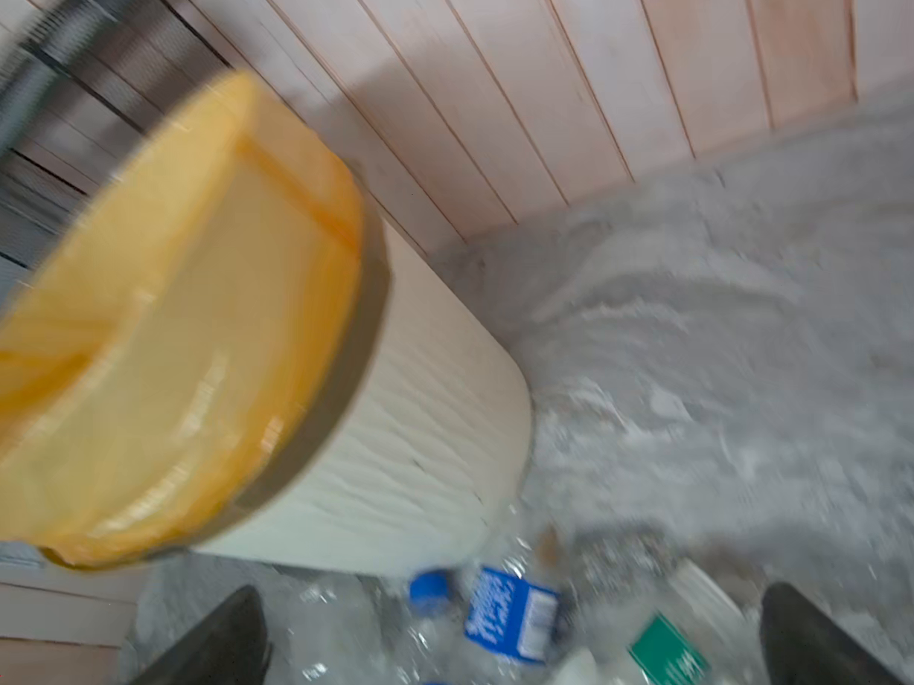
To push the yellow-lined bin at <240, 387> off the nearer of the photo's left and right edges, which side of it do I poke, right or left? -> right
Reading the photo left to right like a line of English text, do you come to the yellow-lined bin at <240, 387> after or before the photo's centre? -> before
